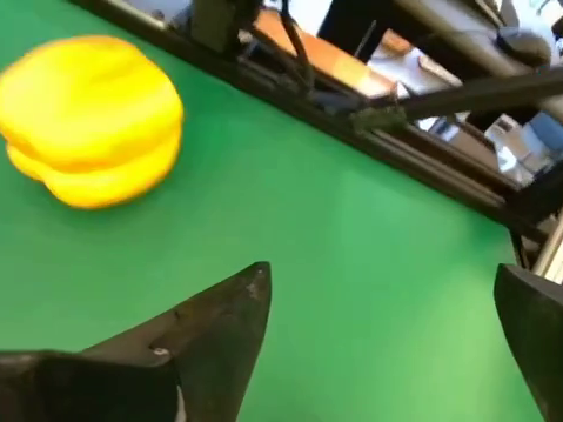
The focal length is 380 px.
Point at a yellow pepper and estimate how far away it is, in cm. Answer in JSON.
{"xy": [84, 105], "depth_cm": 17.1}
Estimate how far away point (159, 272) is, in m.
0.218
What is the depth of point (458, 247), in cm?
37.1
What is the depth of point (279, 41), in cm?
34.4
